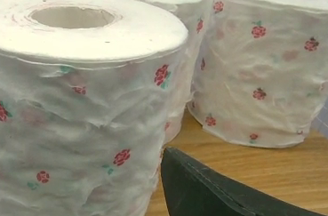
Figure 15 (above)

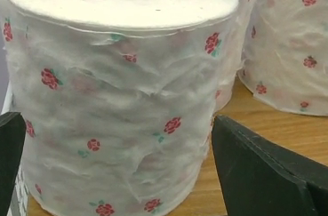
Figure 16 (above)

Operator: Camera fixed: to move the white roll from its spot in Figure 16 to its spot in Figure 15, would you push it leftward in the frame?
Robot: yes
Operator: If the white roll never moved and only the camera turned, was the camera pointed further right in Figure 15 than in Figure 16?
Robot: yes
